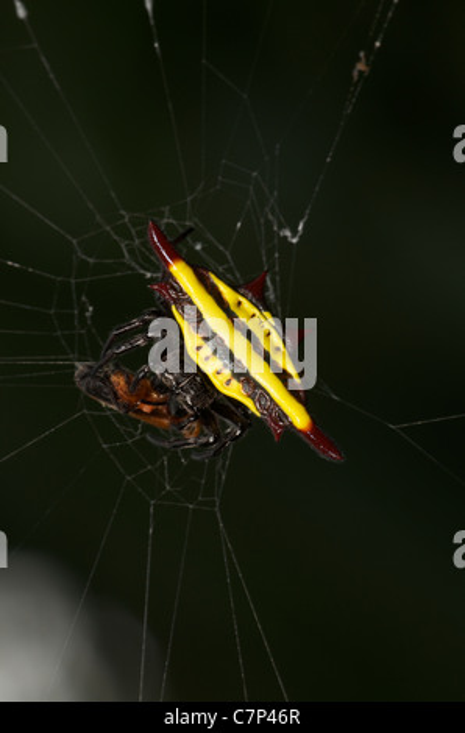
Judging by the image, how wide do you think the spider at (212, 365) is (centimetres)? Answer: ~1.1 cm
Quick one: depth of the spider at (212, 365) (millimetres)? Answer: ~54 mm
